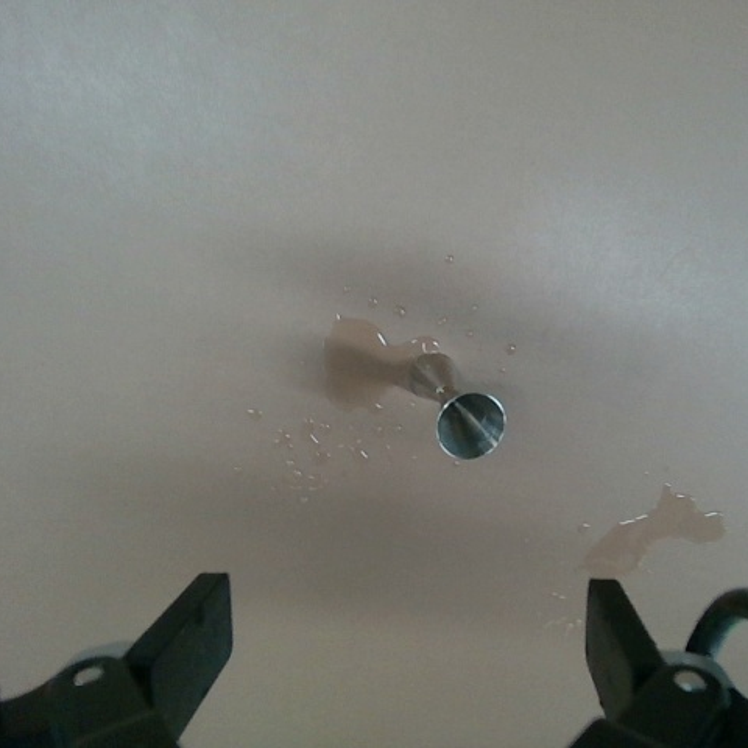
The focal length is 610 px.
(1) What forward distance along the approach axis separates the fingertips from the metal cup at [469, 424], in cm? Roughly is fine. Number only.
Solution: 24
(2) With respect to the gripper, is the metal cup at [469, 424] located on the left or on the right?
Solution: right
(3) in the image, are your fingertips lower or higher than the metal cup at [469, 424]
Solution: lower
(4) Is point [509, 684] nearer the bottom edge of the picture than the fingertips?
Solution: yes
